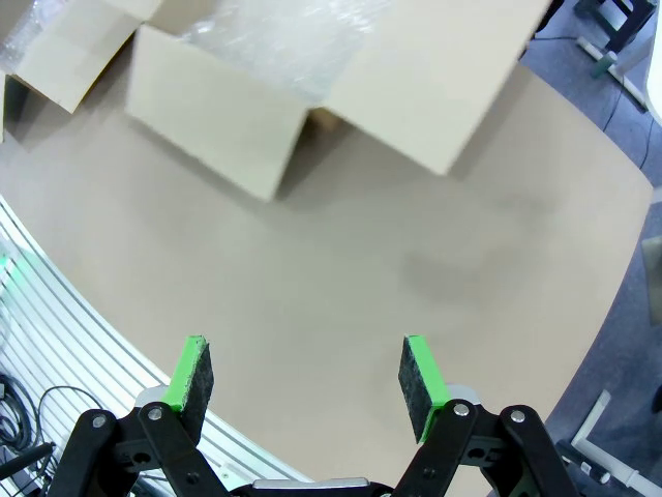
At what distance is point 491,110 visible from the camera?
1.373 ft

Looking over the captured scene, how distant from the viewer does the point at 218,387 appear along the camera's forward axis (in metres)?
0.40

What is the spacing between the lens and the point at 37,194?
429mm

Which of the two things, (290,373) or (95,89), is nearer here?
(290,373)

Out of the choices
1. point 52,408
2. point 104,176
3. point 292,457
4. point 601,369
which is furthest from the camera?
point 601,369

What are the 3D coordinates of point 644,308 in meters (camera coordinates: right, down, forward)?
(1.380, 0.230, 1.223)

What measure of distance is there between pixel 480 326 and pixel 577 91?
153.4 cm

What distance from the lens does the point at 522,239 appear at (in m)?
0.41

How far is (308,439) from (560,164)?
46.2 cm

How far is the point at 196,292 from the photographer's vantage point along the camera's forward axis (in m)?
0.41

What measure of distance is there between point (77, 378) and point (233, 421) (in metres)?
0.39

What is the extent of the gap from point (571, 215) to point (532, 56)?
4.487 ft

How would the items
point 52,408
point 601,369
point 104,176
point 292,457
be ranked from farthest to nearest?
point 601,369
point 52,408
point 104,176
point 292,457

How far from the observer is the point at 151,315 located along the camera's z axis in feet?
1.35

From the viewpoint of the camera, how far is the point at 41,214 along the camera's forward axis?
42.6 cm

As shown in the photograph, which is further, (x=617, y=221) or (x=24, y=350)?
(x=24, y=350)

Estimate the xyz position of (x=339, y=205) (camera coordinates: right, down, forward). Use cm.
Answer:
(0.9, -5.6, 41.3)

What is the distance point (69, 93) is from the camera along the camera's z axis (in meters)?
0.39

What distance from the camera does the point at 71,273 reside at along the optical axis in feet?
1.37

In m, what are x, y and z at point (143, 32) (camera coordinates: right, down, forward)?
(-0.222, -0.263, 0.346)

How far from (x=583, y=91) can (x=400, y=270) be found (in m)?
1.59

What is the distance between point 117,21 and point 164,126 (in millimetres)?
199
